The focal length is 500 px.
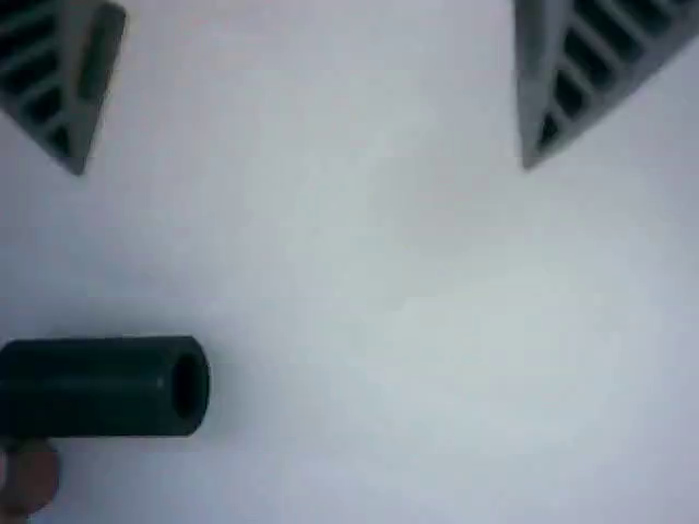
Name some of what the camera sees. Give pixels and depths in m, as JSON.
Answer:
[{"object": "sleeve", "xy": [104, 388], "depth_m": 0.135}]

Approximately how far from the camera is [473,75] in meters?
0.207

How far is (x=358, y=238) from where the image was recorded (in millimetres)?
181

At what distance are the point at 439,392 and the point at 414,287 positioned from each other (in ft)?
0.122

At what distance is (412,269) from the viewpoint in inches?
7.15

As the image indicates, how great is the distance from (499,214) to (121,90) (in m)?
0.148

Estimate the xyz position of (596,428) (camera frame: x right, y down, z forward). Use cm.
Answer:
(9.3, 6.2, 17.9)

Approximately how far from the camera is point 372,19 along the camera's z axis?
20.4cm

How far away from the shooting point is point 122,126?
6.89 inches

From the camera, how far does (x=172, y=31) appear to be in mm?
187

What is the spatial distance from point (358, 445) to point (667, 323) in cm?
13.2

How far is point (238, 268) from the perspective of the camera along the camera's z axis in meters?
0.170

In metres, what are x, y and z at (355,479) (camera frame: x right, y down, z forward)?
(0.006, 0.072, 0.160)

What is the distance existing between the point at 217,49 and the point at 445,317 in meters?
0.131

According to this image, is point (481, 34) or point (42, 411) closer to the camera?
point (42, 411)

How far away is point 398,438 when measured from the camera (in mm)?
166
